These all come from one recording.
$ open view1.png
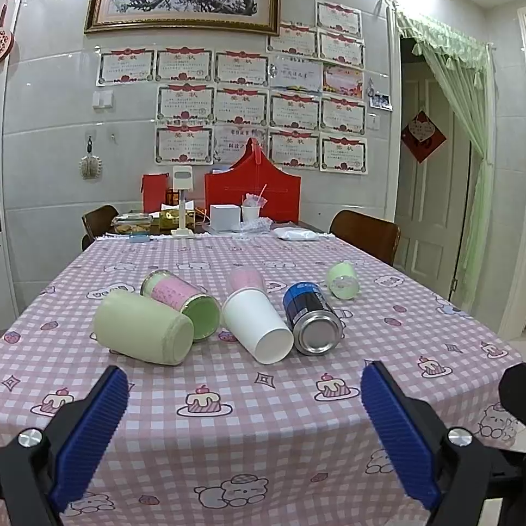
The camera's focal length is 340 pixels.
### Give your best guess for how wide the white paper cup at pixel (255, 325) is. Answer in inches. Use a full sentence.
Measured across, the white paper cup at pixel (255, 325) comes to 2.4 inches.

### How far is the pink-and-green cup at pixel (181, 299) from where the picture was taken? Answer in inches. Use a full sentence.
The pink-and-green cup at pixel (181, 299) has a depth from the camera of 17.2 inches.

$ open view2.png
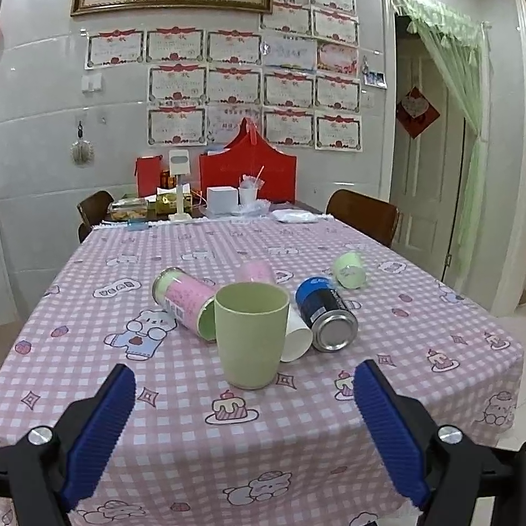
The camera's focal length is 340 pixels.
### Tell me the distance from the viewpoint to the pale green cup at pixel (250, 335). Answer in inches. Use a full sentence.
The depth of the pale green cup at pixel (250, 335) is 13.0 inches.

